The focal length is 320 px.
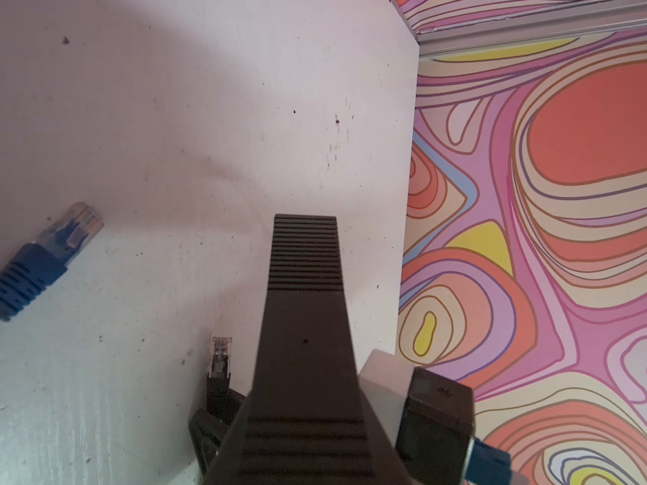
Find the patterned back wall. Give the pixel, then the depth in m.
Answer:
(582, 147), 0.515 m

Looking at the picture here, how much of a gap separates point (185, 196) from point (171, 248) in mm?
26

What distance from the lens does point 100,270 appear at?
0.13 metres

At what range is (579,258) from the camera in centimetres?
53.6

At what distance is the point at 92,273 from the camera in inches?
5.02

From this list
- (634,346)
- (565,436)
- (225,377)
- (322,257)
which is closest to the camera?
(322,257)

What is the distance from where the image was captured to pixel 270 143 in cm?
22.1

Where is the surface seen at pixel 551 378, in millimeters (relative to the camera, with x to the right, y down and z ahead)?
(389, 218, 579)

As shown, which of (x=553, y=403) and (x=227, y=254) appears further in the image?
(x=553, y=403)

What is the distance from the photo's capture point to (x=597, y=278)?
52.8 cm

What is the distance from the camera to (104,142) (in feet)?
0.41

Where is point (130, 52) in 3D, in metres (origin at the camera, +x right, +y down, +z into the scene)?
(-0.083, -0.077, 0.128)

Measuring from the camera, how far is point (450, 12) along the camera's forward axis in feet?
1.65

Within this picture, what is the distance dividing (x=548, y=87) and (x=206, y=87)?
0.58 meters

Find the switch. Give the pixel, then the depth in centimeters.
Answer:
[436,432], 12.2 centimeters

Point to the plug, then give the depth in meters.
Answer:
(221, 359), 0.197 meters

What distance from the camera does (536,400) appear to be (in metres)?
0.59

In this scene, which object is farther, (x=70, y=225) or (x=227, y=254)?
(x=227, y=254)

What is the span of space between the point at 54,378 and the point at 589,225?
0.66m

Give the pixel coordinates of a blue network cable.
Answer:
(64, 235)

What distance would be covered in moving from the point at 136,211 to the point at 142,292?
0.04 meters
